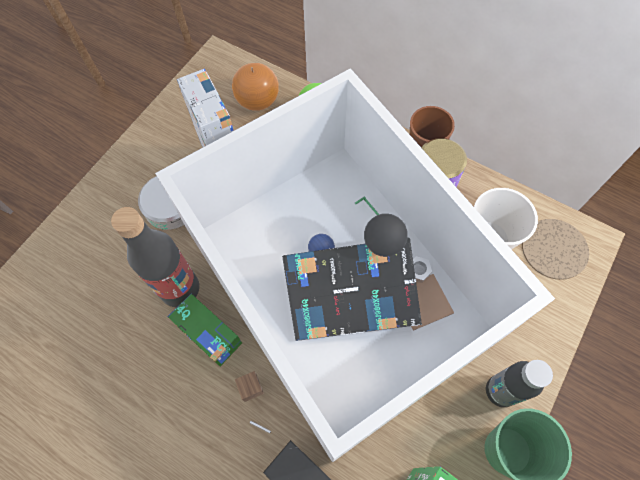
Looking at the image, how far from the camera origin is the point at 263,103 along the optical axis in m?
0.873

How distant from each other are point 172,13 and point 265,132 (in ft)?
5.757

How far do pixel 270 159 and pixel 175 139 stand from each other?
0.215 m

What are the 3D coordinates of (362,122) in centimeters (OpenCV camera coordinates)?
(6.1, -16.9, 75.9)

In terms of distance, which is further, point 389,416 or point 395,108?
point 395,108

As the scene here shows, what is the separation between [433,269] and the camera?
788 mm

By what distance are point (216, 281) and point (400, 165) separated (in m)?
0.317

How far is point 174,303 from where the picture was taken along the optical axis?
75.4 cm

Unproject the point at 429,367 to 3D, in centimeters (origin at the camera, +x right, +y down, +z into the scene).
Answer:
(15.1, 17.6, 73.0)

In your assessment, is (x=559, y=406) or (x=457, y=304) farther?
(x=559, y=406)

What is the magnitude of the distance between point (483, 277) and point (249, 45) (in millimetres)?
1715

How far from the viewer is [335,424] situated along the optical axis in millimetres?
701

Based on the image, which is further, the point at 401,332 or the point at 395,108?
the point at 395,108

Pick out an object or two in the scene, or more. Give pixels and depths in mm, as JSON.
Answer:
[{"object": "cup", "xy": [508, 215], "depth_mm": 788}, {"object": "ball", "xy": [385, 235], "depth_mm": 661}]

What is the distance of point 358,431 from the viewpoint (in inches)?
21.27

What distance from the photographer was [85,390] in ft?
2.380

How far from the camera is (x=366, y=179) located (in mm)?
852

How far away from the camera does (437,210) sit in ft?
2.298
